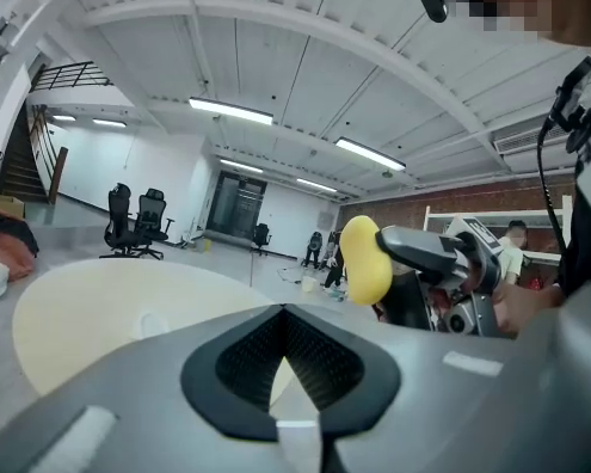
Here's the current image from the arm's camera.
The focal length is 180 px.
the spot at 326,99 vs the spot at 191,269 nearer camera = The spot at 191,269.
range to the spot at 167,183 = 3.6m.
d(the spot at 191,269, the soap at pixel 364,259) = 1.1m.
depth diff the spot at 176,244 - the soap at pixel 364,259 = 3.6m.
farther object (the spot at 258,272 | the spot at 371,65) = The spot at 258,272.
